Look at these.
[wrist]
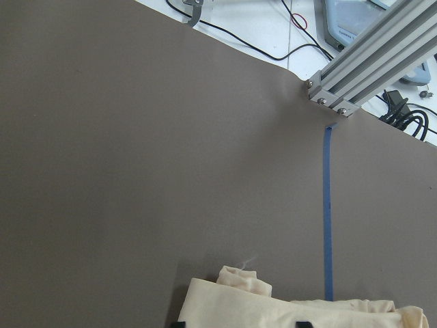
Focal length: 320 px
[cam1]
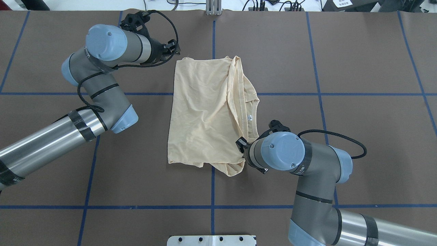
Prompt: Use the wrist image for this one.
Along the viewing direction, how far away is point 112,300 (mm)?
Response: 224

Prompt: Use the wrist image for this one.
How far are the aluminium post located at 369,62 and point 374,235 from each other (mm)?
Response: 191

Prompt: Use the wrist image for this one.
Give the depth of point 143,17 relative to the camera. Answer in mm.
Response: 340

